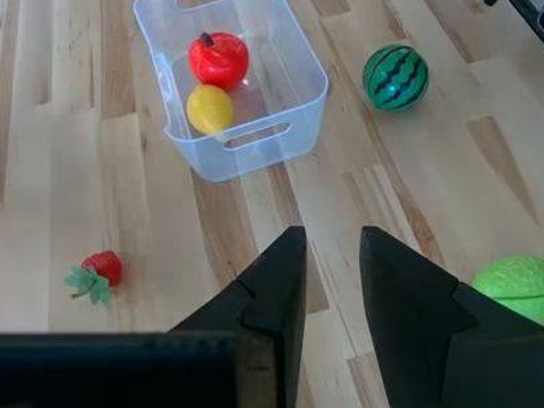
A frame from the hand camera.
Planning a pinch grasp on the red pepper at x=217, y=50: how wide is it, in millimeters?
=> 57 millimeters
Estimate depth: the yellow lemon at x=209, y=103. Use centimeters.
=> 38.9 centimeters
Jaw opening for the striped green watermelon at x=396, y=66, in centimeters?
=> 6.0 centimeters
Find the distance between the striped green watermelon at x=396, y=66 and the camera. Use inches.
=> 15.5 inches
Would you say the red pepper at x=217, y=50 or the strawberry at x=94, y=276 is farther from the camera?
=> the red pepper
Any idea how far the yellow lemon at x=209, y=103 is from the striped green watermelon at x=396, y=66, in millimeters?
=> 175 millimeters
